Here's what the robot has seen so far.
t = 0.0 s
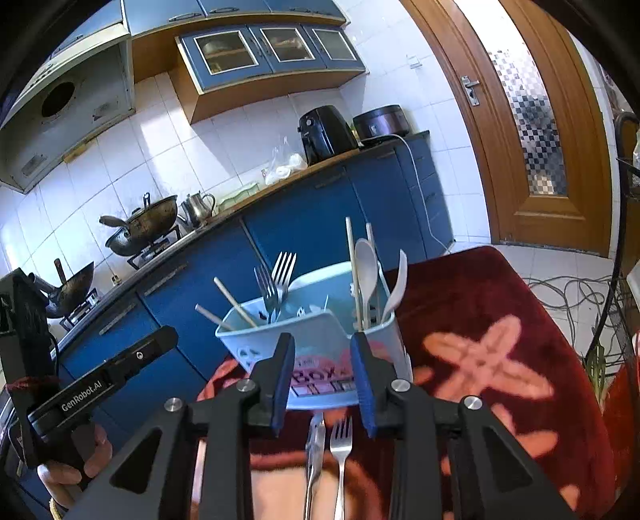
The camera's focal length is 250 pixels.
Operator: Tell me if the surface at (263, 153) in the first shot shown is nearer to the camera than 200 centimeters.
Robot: Yes.
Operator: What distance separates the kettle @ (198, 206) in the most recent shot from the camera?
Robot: 94.3 centimeters.
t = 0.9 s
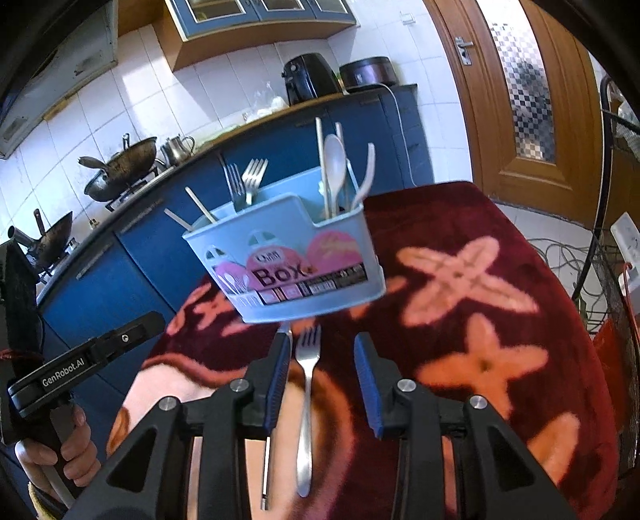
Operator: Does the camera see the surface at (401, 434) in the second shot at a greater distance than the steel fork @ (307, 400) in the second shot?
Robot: No.
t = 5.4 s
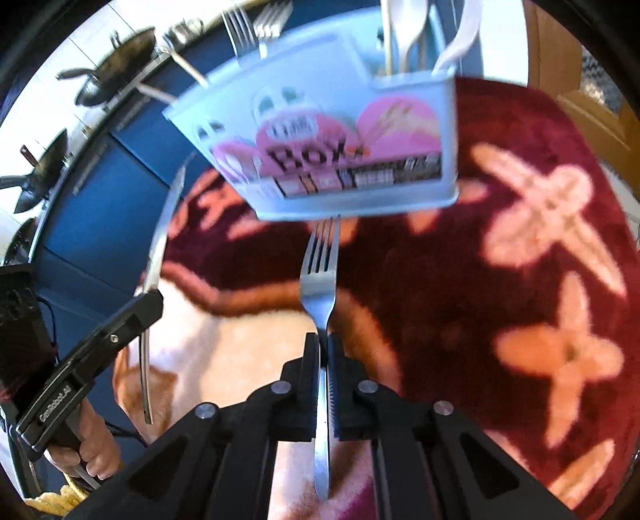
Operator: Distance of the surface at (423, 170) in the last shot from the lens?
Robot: 14.0 centimeters.
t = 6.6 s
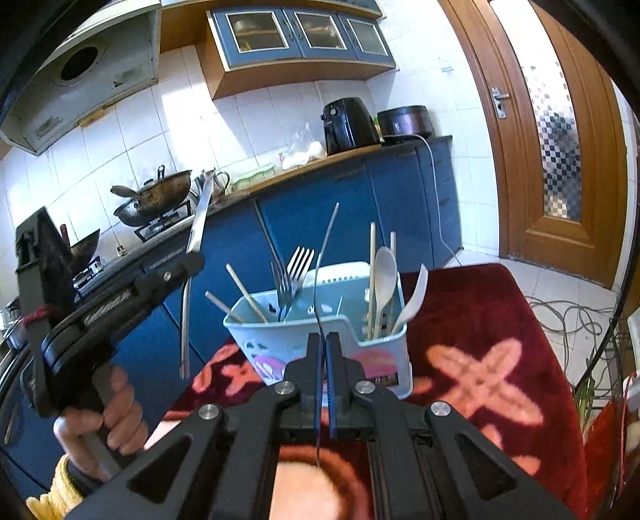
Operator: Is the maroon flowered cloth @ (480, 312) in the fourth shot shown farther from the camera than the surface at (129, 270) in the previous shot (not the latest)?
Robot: No.
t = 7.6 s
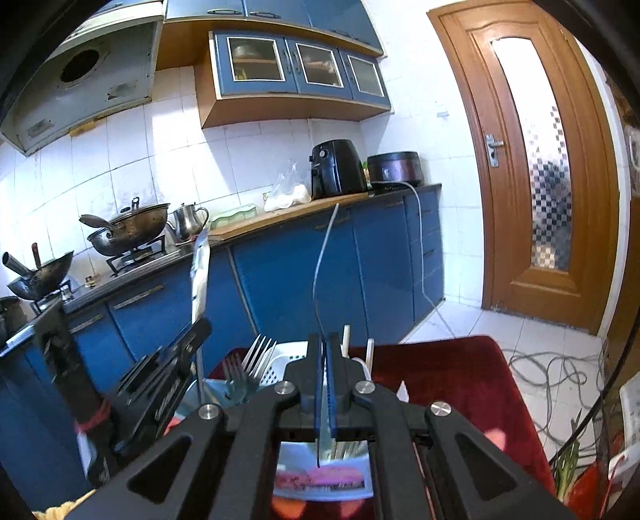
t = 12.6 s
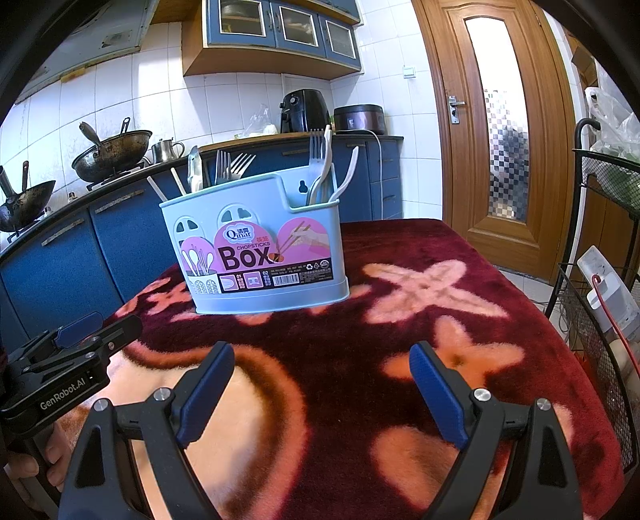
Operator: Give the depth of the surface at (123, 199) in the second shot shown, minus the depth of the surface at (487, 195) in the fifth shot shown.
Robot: -42.3 centimeters.
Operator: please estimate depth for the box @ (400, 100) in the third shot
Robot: 9.7 centimeters.
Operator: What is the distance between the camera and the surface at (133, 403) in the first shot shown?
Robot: 52.6 centimeters.
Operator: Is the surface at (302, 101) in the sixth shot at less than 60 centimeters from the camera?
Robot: No.
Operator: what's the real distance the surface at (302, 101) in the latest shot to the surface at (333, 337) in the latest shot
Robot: 121.5 centimeters.
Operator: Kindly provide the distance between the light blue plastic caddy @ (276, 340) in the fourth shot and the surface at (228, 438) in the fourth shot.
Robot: 17.6 centimeters.
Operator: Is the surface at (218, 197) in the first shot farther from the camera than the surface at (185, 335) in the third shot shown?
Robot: Yes.
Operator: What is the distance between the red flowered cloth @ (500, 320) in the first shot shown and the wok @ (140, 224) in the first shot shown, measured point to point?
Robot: 90.9 centimeters.
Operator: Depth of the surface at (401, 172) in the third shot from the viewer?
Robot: 14.4 centimeters.
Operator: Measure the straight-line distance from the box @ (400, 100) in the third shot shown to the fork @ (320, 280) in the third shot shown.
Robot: 10.8 centimeters.
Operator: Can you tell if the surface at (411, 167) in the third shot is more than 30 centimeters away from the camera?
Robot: No.
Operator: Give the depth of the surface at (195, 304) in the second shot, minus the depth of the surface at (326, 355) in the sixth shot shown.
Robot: 21.7 centimeters.
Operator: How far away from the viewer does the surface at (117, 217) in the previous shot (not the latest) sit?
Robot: 52.4 centimeters.
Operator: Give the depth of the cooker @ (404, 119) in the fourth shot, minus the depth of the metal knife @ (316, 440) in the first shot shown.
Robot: 85.2 centimeters.
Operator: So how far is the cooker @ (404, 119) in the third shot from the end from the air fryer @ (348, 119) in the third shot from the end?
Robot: 36.6 centimeters.
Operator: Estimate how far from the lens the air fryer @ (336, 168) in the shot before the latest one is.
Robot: 103.3 centimeters.
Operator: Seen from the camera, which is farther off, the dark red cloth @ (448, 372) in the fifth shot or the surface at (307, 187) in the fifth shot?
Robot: The surface at (307, 187) in the fifth shot.
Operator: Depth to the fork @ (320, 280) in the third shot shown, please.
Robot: 13.4 centimeters.
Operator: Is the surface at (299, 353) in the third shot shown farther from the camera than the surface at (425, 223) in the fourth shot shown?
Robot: No.
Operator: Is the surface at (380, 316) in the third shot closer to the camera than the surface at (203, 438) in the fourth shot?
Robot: No.
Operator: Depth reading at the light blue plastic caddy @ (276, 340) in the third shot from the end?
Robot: 23.6 centimeters.
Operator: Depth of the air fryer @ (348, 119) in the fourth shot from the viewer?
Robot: 97.3 centimeters.
